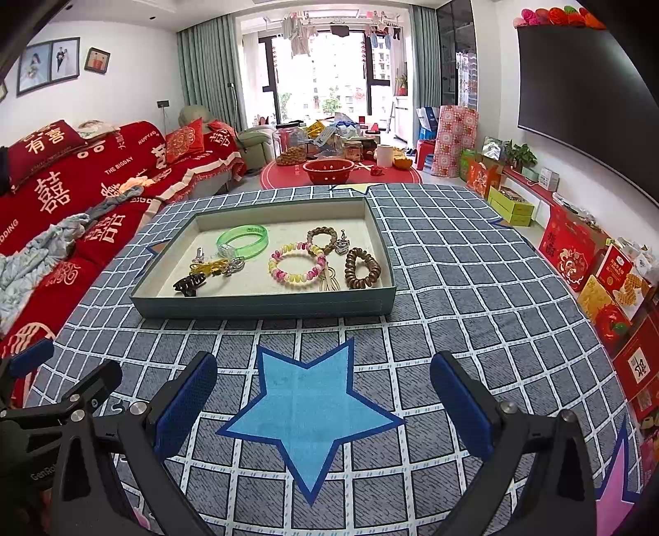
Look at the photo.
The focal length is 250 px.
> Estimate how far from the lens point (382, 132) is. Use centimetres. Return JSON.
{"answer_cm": 409.0}
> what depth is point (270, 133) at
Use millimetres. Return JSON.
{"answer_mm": 2300}
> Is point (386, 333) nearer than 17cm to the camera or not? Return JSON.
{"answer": false}
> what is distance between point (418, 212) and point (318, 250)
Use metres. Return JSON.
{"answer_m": 0.216}
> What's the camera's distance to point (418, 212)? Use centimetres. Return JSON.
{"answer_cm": 40.5}
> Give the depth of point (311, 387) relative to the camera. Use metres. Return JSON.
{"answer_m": 0.186}
